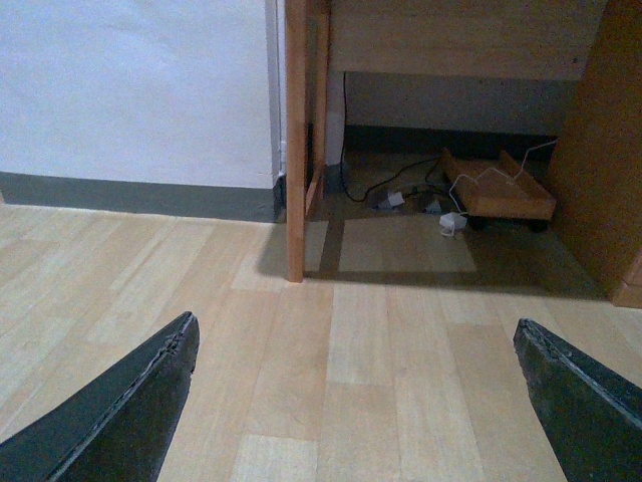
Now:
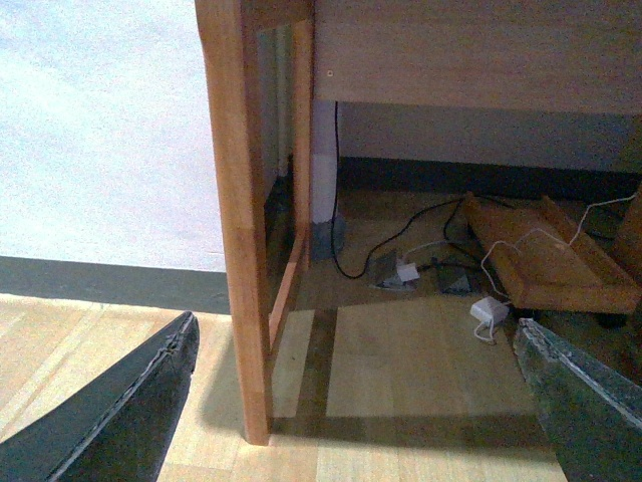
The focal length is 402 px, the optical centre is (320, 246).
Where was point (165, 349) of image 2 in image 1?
on the gripper
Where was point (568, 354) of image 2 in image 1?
on the gripper
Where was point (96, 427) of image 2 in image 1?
on the gripper
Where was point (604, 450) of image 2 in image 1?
on the gripper
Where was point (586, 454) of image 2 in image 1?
on the gripper
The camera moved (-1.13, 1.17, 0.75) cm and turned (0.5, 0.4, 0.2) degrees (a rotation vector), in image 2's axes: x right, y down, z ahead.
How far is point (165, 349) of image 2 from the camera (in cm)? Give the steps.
Same point in image 1: it moves with the camera, so can't triangulate
Estimated depth ≈ 8.4 cm
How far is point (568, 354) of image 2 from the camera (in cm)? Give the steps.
Same point in image 1: it moves with the camera, so can't triangulate
Estimated depth ≈ 8.4 cm
